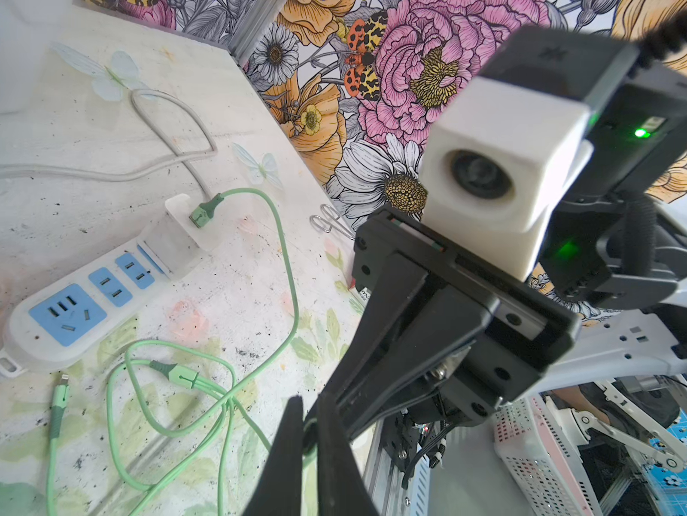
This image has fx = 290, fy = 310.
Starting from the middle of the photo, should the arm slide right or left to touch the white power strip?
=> left
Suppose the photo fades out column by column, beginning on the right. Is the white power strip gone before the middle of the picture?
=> no
